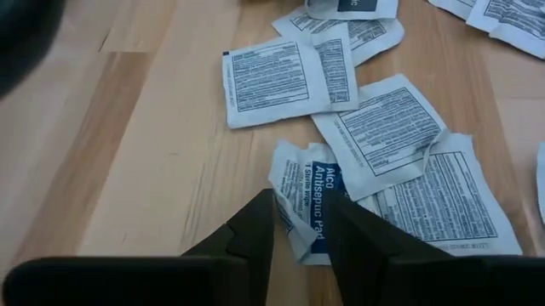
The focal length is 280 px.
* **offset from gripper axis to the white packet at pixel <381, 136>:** 3.6cm to the right, then 2.2cm up
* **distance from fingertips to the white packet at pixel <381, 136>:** 4.6cm
